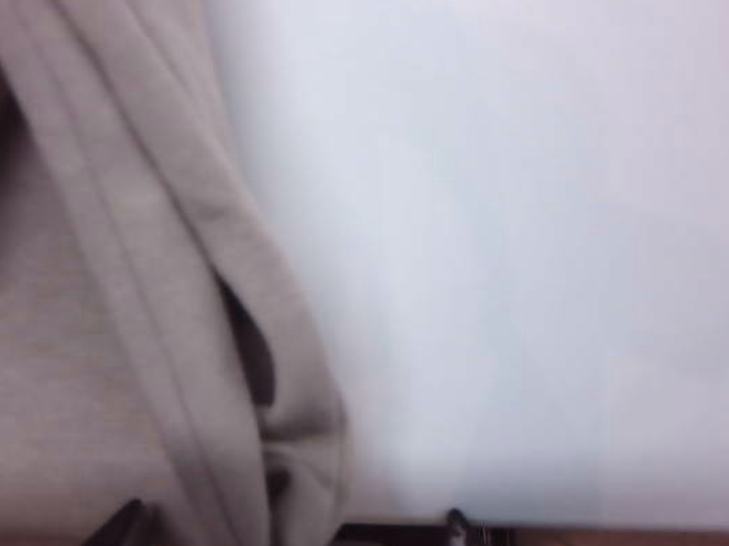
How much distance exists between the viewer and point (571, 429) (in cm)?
10.2

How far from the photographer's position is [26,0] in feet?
0.25

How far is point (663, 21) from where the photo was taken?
94 millimetres

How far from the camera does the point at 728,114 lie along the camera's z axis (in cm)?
9.3

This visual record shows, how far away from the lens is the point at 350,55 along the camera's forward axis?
4.17 inches

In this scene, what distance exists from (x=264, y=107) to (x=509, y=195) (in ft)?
0.15

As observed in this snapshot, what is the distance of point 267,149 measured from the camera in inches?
4.38

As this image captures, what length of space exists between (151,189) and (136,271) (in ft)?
0.04

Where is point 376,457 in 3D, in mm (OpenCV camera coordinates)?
(2, 33, 111)

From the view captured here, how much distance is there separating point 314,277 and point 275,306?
0.03 m

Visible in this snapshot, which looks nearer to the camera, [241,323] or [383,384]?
[241,323]

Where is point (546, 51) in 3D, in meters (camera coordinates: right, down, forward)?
(0.028, -0.034, 0.098)

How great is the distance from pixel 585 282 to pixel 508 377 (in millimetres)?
20

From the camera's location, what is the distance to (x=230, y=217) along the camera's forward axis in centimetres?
8.1

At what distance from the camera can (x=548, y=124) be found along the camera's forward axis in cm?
9.9

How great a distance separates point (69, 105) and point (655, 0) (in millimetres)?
83

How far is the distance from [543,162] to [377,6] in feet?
0.12

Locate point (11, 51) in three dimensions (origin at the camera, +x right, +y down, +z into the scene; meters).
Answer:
(-0.044, -0.028, 0.078)

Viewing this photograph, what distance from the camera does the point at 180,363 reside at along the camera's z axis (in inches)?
3.16

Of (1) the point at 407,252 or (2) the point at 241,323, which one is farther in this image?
(1) the point at 407,252
